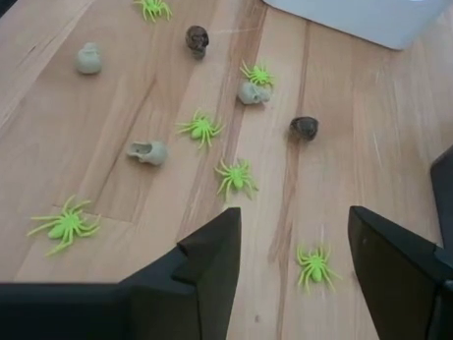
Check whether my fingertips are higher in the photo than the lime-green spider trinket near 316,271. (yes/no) Yes.
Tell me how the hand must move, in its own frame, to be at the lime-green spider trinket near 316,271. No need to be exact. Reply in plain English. It's 1 inch right, 3 inches down and 3 inches forward in the gripper's frame.
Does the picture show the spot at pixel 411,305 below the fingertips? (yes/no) Yes.
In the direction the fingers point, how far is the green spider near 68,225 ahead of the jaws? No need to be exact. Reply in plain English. Still 2 inches.
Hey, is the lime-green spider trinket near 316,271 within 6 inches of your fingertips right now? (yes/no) yes
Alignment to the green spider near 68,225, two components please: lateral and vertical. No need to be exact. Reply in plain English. Shift 5 inches left and 1 inch down.
